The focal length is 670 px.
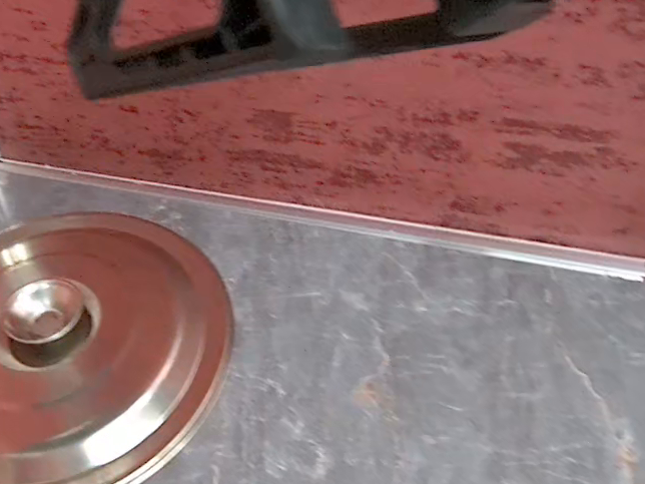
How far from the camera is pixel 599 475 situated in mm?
405

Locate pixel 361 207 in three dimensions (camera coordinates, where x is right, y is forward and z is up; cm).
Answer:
(2.9, 63.3, 2.6)

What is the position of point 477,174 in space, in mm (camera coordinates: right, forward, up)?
(118, 586, 47)

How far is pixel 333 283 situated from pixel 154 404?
160 millimetres

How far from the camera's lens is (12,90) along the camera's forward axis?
2.116 ft

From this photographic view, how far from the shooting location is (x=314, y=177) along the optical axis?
0.62 meters

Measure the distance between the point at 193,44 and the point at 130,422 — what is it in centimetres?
31.4

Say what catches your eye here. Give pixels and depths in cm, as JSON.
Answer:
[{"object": "lid", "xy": [134, 377], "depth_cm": 42.7}]

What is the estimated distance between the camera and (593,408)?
0.44m

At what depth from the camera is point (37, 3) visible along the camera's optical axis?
0.58m

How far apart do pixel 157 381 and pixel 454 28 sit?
1.025ft

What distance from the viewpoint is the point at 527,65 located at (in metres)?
0.53

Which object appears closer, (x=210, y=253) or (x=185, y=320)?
(x=185, y=320)

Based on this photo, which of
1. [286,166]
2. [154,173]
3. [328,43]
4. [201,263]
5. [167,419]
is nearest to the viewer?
[328,43]

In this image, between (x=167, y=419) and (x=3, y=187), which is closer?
(x=167, y=419)

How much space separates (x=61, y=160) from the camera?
2.256 ft

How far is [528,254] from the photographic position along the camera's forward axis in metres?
0.55

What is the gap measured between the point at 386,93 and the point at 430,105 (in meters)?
0.04
